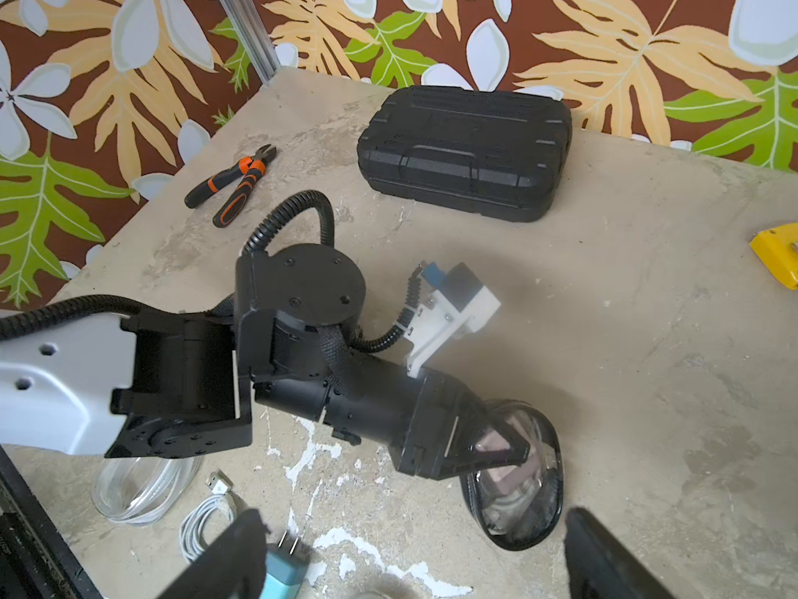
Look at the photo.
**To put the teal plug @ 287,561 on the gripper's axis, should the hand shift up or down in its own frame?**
The gripper should go down.

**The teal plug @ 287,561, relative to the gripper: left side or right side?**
I'm going with left.

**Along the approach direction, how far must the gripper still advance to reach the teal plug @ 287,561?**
Still 13.6cm.

